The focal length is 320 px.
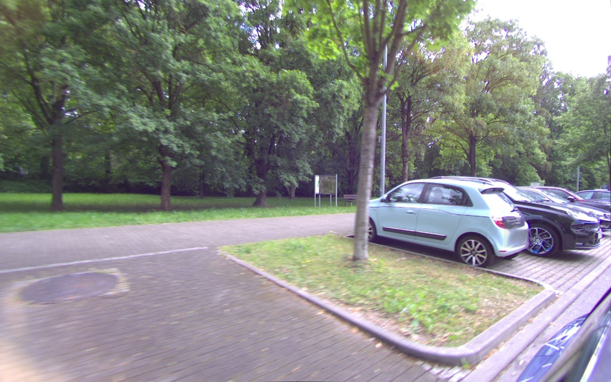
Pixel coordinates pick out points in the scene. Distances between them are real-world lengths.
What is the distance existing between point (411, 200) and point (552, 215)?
2.97 metres

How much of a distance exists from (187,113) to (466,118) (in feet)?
62.5

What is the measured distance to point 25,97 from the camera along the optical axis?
46.0ft

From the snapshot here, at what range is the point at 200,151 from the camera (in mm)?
13438

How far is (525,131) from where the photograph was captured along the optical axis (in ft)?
73.2

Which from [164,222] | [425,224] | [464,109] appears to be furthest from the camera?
[464,109]

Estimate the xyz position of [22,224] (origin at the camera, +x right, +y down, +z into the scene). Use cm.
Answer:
(-637, 82, 721)

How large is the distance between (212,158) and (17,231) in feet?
21.4

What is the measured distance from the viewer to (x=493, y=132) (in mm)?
25051

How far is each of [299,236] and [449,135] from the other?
26.8m

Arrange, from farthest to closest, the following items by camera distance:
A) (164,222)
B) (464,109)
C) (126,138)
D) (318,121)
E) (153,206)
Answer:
(464,109), (153,206), (318,121), (126,138), (164,222)

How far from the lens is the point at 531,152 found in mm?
47207

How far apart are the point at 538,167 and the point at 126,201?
162 feet

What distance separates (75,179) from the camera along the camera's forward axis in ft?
107

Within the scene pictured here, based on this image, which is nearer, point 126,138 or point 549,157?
point 126,138

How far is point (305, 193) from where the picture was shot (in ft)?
121

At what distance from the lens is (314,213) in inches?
481

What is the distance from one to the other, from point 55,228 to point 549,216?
36.0 feet

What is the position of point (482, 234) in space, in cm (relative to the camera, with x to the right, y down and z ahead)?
(320, 81, 559)

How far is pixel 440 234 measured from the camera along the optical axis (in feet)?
20.2

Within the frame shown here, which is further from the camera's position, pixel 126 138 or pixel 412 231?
pixel 126 138

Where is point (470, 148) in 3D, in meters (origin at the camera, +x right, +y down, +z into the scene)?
(15.37, -3.38, 28.76)

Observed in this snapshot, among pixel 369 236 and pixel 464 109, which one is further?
pixel 464 109
